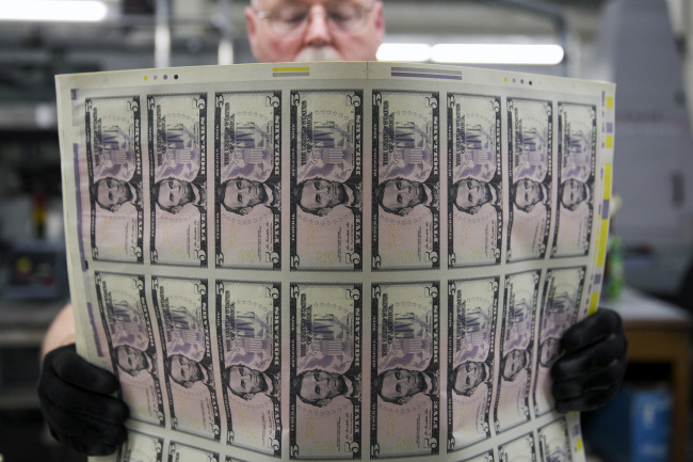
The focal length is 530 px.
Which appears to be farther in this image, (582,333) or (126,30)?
(126,30)

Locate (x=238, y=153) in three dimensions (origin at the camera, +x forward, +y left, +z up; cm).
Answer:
(49, 10, 7)

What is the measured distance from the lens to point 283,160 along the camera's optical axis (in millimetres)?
480

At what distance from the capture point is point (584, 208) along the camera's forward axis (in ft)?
1.92

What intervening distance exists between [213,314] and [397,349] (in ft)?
0.58

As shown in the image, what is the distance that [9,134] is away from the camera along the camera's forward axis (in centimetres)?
308

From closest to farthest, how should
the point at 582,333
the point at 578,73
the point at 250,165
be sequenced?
1. the point at 250,165
2. the point at 582,333
3. the point at 578,73

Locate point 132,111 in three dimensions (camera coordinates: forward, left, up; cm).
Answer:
(51, 20, 11)

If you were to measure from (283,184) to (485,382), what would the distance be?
0.93 ft

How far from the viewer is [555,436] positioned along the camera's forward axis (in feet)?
2.01

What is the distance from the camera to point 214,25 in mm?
2559

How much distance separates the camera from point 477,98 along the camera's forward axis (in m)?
0.50

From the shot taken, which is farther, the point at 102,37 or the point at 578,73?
the point at 578,73

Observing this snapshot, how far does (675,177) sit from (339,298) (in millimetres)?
3189

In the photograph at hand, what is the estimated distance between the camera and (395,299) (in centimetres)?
49

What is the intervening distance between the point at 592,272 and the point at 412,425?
0.28m

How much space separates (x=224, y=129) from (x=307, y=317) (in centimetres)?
19

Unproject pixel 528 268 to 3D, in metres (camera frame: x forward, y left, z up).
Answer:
(0.56, -0.19, -0.04)

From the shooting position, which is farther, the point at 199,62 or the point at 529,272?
the point at 199,62

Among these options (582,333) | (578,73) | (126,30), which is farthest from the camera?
(578,73)

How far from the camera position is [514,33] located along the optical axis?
597 centimetres

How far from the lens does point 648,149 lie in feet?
9.93

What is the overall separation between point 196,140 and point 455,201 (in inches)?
9.8
